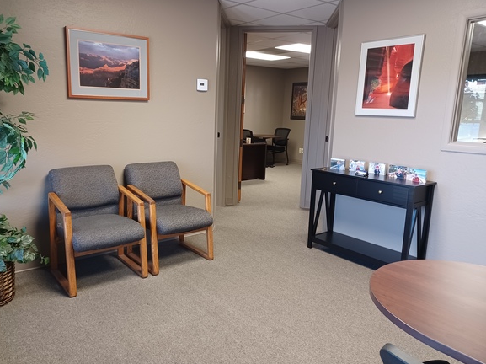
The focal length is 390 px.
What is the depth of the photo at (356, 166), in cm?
359.8
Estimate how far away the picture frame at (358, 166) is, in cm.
359.8
